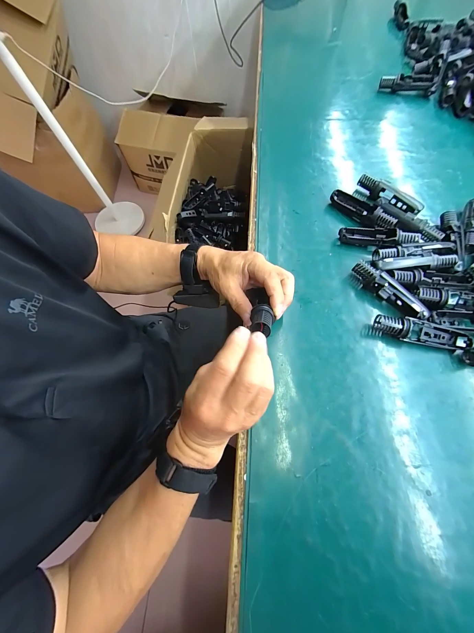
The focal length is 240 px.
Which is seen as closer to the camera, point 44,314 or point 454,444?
point 44,314

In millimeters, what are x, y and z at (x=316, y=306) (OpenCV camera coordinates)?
(124, -15, 373)

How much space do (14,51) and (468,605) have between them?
161.8 cm

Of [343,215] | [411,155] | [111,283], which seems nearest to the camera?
[111,283]

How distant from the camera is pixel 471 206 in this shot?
1.417 feet

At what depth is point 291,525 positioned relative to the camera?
0.862ft

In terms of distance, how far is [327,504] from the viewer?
0.890 ft

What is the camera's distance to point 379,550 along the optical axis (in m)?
0.255

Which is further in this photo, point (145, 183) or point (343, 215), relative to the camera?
point (145, 183)

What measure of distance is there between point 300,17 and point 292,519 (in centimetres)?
152.5

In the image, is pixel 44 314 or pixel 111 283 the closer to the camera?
pixel 44 314

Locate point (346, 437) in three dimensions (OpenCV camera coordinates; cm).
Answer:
(13.7, 15.1, 29.7)

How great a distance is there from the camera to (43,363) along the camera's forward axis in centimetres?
21.5

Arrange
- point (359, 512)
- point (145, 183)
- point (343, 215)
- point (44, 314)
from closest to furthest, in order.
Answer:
point (44, 314)
point (359, 512)
point (343, 215)
point (145, 183)

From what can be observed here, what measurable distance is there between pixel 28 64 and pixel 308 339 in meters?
1.340

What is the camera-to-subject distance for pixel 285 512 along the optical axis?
26.7 cm

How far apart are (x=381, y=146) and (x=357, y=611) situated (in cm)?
73.9

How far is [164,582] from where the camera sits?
0.866m

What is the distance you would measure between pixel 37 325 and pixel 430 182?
2.225 ft

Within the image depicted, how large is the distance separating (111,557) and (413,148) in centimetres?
82.7

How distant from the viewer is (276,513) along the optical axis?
26.6 centimetres

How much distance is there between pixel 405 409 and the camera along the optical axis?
30.6 cm

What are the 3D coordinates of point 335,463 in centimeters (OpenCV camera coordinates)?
(11.9, 17.7, 28.7)
